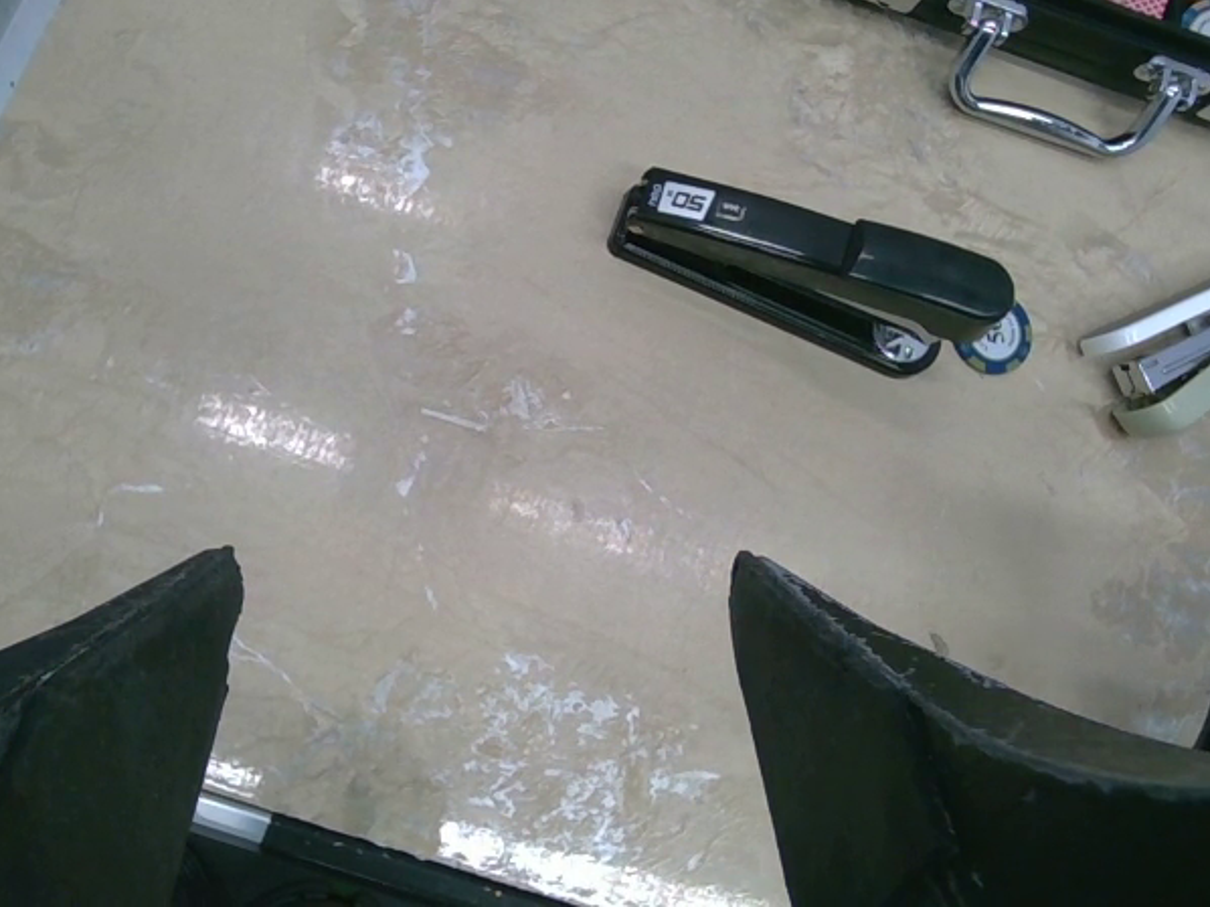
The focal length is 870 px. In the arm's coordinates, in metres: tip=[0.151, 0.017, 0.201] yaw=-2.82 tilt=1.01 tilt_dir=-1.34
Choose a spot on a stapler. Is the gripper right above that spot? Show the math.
Stapler: at (867, 288)
Where the gripper would land: (432, 570)
Error right in the image ≈ 0.152 m
Error up in the image ≈ 0.103 m
Image right, in the arm's axes = (cos(yaw), sin(yaw)) = (cos(-2.82), sin(-2.82)) = (-0.949, -0.316)
Image up, in the arm's axes = (-sin(yaw), cos(yaw)) = (0.316, -0.949)
Move = error right · image right + error up · image up = 0.152 · (-0.949, -0.316) + 0.103 · (0.316, -0.949) = (-0.112, -0.146) m
Goal = tip + move = (0.151, 0.017) + (-0.112, -0.146) = (0.039, -0.129) m
Length of the move = √((-0.112)² + (-0.146)²) = 0.184 m
Lined up (within 0.02 m)? 0.184 ≥ 0.02, so no
